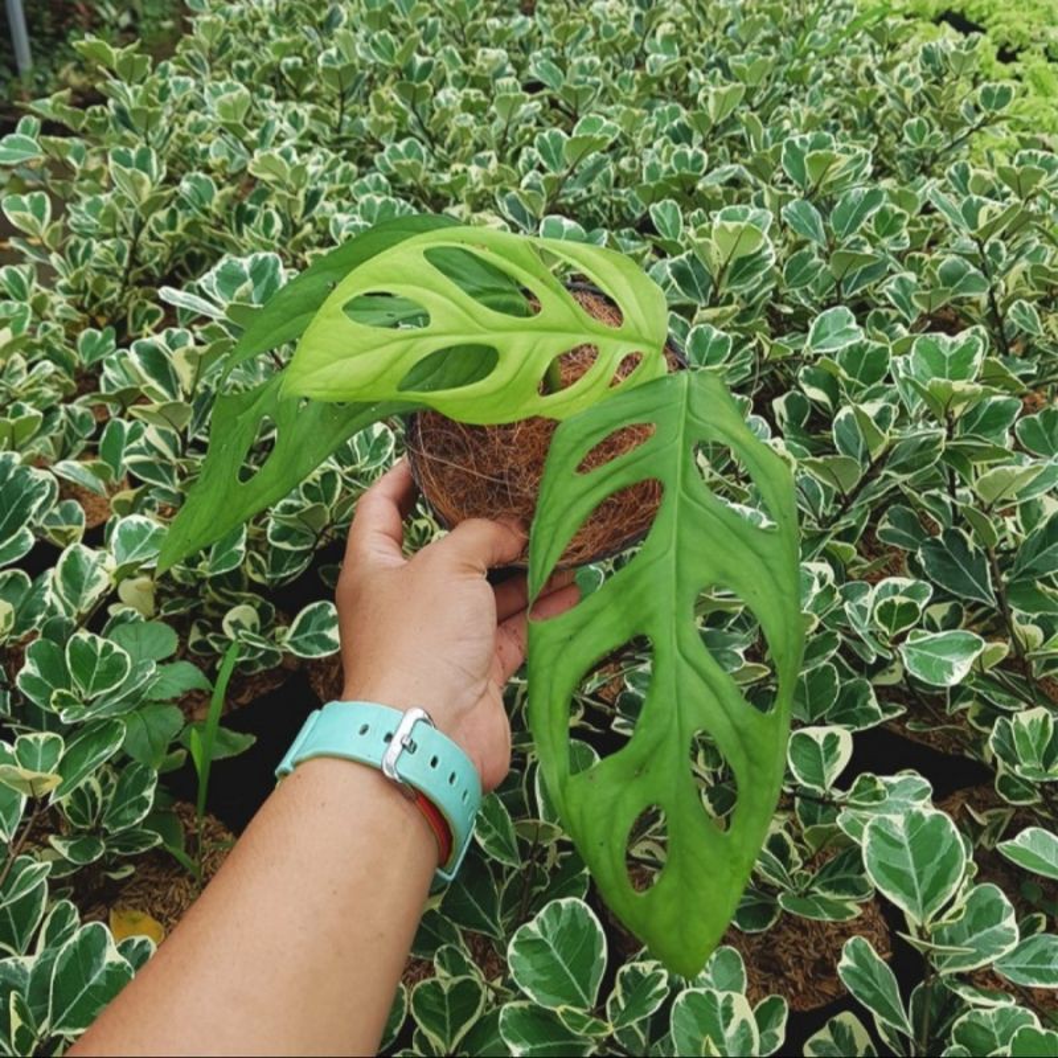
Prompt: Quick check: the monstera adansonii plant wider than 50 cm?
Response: Nope

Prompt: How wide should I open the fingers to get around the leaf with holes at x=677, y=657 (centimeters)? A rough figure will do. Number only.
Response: 9

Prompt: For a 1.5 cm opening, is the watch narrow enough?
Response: Nope

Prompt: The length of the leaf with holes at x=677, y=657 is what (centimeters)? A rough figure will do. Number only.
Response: 19

